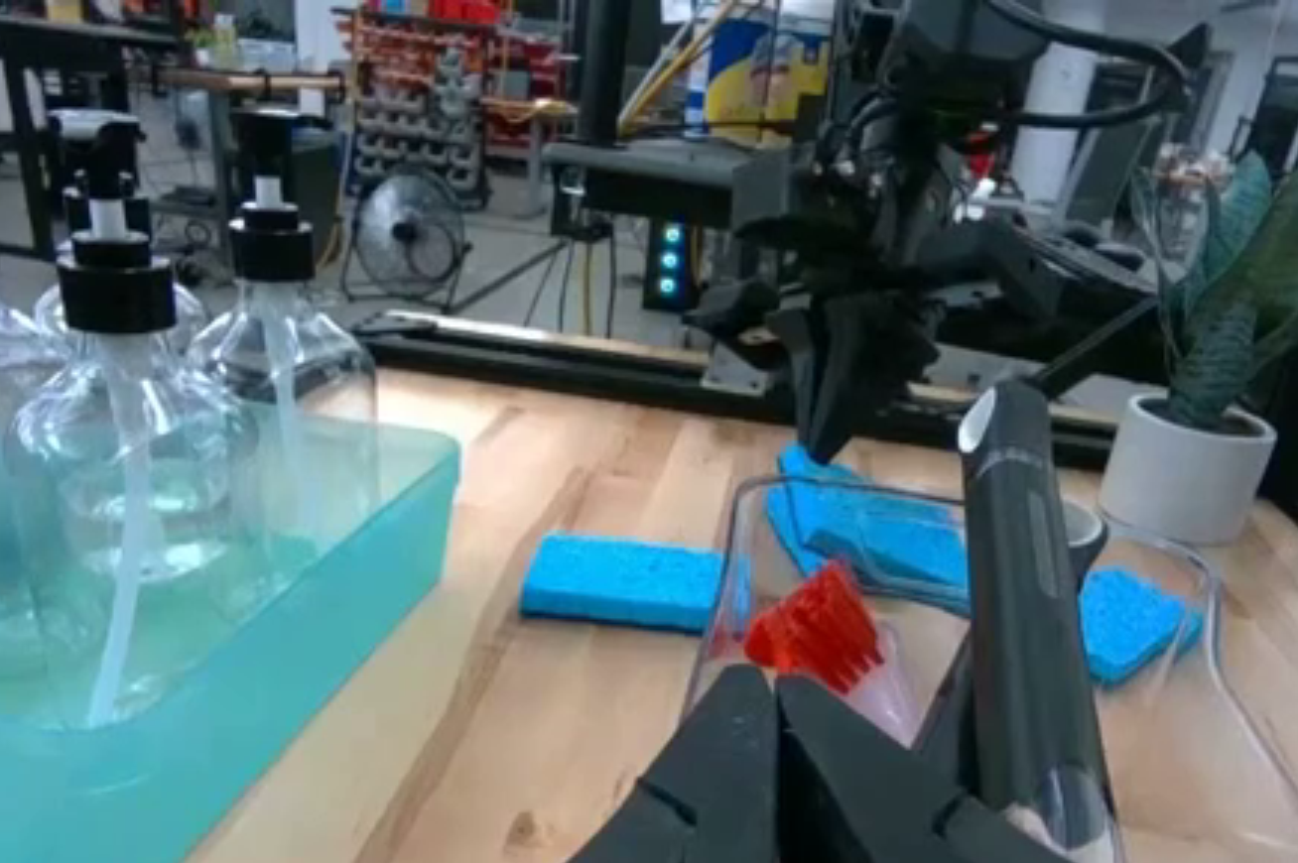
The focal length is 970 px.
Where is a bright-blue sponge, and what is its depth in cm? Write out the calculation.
Position in the image: (614, 581)
Edge pixels: (527, 571), (716, 592)
Size in pixels = √((716 − 527)² + (592 − 571)²) = 190 px
Actual size ≈ 8.7 cm
Depth = focal length × actual size ÷ size in pixels = 970 × 8.7 ÷ 190 = 44.4 cm
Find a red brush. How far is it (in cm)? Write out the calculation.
Position in the image: (814, 635)
Edge pixels: (786, 598), (852, 686)
Size in pixels = √((852 − 786)² + (686 − 598)²) = 110 px
Actual size ≈ 4.1 cm
Depth = focal length × actual size ÷ size in pixels = 970 × 4.1 ÷ 110 = 36.2 cm
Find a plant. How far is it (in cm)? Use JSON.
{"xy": [1251, 299], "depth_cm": 57.8}
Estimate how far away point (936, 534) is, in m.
0.550
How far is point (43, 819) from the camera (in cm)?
27.1
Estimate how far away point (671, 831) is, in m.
0.068
